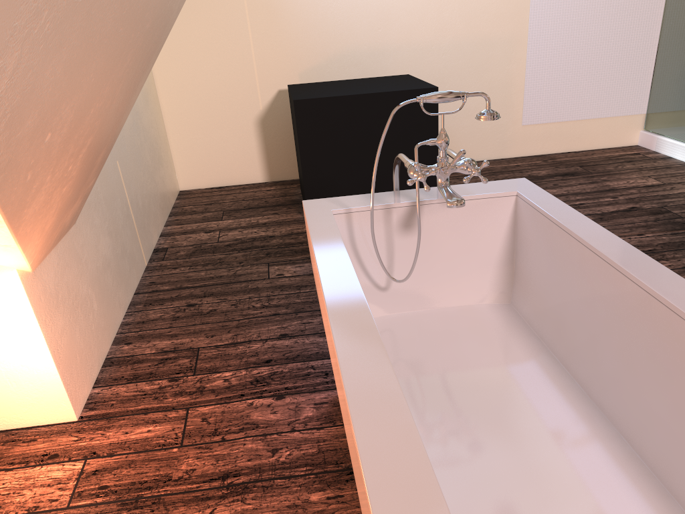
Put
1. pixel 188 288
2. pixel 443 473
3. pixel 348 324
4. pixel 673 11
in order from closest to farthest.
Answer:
pixel 348 324 < pixel 443 473 < pixel 188 288 < pixel 673 11

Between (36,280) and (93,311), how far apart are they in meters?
0.50

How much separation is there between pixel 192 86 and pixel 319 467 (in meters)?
3.47

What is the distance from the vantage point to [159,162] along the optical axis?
13.6 feet

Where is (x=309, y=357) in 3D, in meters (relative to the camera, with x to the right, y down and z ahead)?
(-0.13, 0.31, 2.37)

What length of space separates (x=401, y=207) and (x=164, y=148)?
117 inches

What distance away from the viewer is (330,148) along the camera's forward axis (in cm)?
365

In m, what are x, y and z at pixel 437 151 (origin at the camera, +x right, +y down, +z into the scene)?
(0.60, -0.81, 3.74)

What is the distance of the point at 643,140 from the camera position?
5.00 m

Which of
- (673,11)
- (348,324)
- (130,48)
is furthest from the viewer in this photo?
(673,11)

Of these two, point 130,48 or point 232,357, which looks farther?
point 232,357

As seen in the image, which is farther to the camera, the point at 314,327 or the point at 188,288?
the point at 188,288

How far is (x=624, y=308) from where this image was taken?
1.40 m

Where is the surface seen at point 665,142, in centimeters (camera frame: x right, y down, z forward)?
(257, -110, 470)

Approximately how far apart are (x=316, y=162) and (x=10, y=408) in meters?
2.24

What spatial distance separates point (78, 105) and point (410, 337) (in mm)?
1142

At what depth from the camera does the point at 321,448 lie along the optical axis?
190cm

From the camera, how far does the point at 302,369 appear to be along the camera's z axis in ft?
7.54

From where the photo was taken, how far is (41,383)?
6.59ft

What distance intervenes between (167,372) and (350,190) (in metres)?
1.87

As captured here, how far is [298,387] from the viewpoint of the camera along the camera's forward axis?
2197 mm

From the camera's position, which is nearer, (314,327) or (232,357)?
(232,357)

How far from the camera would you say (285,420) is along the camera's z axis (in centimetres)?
203
